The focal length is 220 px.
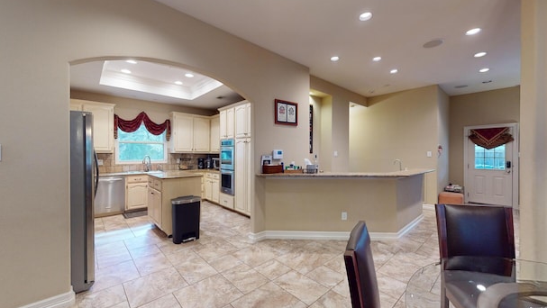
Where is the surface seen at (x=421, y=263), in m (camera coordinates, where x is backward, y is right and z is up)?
(-2.62, 1.73, -1.28)

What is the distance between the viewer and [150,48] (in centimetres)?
234

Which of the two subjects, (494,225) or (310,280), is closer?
(494,225)

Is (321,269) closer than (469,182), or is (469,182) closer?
(321,269)

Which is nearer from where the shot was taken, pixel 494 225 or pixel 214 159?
pixel 494 225

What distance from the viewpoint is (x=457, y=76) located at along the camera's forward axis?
4632mm

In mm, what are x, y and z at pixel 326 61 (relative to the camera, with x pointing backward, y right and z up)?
(-3878, 923, 1603)

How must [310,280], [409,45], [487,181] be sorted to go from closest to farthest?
[310,280]
[409,45]
[487,181]

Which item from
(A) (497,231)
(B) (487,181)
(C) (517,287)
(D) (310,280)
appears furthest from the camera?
(B) (487,181)

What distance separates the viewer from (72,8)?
1912 millimetres

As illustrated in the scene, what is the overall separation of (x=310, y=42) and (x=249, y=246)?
9.96ft

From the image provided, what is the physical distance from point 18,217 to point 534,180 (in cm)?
415

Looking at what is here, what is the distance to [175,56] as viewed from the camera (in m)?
2.51

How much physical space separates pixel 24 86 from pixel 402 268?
390 cm

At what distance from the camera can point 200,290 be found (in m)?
2.11

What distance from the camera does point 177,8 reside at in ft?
8.18

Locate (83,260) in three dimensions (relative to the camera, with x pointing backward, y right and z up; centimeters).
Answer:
(-210, -179, -100)

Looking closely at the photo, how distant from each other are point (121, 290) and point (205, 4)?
301 cm

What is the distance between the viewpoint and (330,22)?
8.94ft

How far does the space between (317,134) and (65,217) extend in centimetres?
451

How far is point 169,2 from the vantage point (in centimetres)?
238

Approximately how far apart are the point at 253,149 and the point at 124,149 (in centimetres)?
387

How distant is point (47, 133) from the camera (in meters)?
1.82
